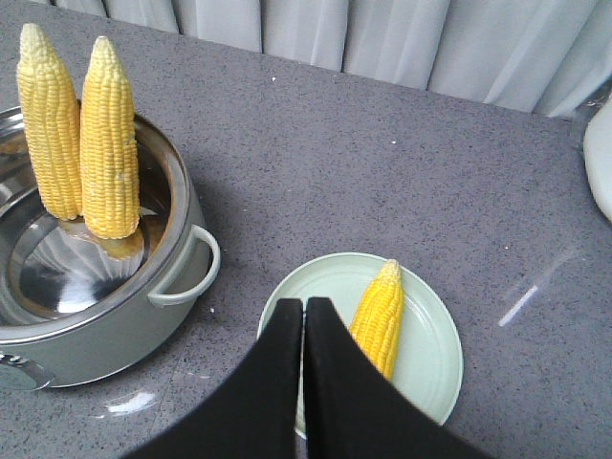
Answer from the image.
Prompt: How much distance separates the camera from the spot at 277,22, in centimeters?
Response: about 67.2 cm

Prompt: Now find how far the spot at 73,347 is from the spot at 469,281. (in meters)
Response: about 0.386 m

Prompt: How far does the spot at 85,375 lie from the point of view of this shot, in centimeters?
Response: about 39.0 cm

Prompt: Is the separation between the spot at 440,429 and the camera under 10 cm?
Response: yes

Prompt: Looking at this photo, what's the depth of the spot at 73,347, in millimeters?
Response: about 353 mm

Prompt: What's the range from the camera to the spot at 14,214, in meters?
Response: about 0.472 m

